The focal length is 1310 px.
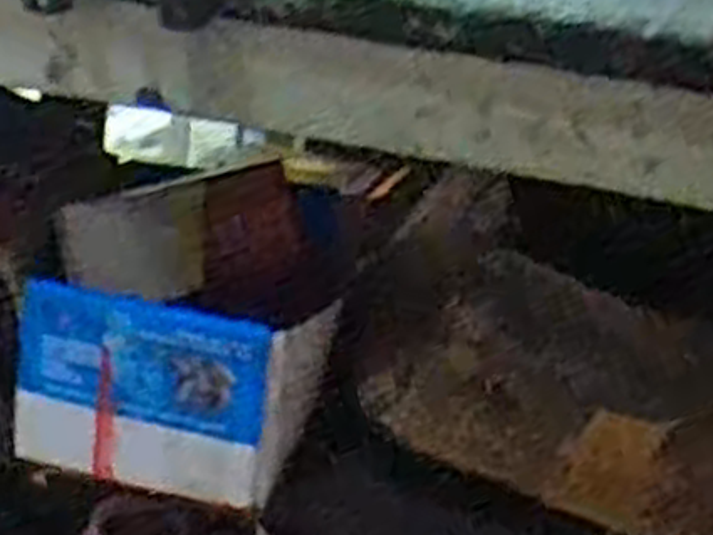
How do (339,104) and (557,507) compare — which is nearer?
(339,104)

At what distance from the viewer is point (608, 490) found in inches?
36.09

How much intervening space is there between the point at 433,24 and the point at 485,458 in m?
0.333

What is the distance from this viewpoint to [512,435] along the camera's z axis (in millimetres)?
914

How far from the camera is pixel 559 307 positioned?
863mm

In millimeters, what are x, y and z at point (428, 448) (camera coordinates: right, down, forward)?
(49, 125, 922)

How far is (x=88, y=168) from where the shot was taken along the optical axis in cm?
95.0

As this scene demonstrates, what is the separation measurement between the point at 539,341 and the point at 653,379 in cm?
7.6

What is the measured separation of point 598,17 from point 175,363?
35.9 cm

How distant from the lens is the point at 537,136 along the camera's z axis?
0.770 m

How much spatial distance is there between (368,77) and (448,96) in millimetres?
48

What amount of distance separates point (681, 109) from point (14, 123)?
447 millimetres

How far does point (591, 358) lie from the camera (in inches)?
34.51

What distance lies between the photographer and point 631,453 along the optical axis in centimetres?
90.2

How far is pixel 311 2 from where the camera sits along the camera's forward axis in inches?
29.43

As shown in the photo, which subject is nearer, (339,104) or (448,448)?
(339,104)

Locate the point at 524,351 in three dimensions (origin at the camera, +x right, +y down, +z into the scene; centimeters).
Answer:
(11.0, 5.5, 88.6)

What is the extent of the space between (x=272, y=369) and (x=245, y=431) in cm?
5.4

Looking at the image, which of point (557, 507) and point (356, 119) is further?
point (557, 507)

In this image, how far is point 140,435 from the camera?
0.916 metres

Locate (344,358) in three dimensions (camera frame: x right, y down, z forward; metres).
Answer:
(-0.010, 0.068, 0.996)
